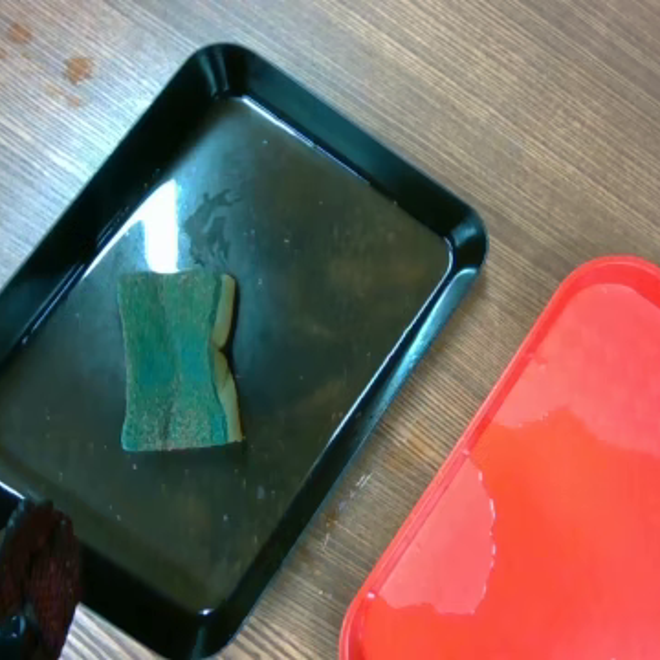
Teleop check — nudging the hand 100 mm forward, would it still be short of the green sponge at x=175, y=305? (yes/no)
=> yes
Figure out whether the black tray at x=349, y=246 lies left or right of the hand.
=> left
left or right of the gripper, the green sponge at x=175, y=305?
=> left
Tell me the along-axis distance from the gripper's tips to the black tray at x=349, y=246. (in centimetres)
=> 26.0 cm
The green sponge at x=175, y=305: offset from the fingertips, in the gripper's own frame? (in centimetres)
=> left 10.1 cm, down 4.9 cm, forward 20.7 cm
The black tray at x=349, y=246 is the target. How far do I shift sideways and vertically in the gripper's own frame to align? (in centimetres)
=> left 1.4 cm, down 3.6 cm
